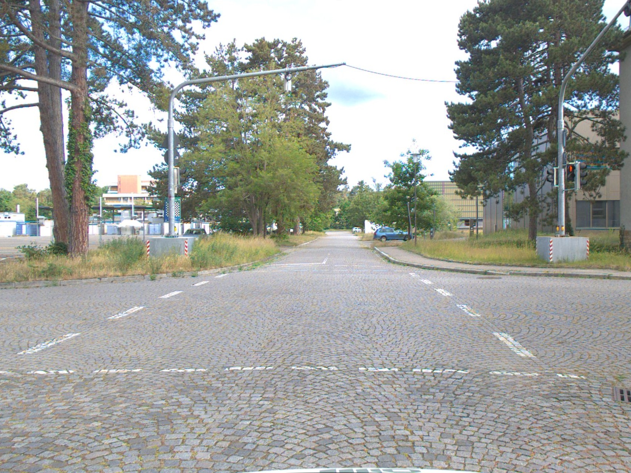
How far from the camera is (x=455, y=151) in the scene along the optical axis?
3981 cm

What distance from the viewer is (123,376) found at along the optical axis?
659 centimetres

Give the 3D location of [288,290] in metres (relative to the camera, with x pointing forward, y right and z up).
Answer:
(14.54, -0.62, -1.18)

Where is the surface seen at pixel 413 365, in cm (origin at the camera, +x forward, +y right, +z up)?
(686, 107, -133)

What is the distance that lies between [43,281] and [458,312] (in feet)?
39.7

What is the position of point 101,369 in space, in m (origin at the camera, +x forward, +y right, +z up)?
(7.01, -2.32, -1.38)

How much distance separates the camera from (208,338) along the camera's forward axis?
8561mm

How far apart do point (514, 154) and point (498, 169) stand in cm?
454

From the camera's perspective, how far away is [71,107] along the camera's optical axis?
2254cm

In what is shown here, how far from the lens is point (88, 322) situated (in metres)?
10.4

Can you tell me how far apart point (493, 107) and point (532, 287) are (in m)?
22.9

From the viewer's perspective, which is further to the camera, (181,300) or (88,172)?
(88,172)

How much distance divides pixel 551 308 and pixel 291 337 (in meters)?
5.42

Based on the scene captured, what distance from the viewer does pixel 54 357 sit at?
759cm

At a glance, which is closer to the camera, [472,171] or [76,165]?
[76,165]

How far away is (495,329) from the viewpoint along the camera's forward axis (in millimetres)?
9046

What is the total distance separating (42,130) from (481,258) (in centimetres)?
1723

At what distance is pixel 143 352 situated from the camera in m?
7.75

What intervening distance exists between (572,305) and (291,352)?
6.53 meters

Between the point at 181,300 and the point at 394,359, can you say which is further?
the point at 181,300

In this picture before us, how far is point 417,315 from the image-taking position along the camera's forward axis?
33.9 ft

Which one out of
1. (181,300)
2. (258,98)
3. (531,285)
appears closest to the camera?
(181,300)

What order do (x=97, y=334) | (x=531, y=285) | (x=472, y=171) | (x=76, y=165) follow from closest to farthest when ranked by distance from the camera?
(x=97, y=334), (x=531, y=285), (x=76, y=165), (x=472, y=171)
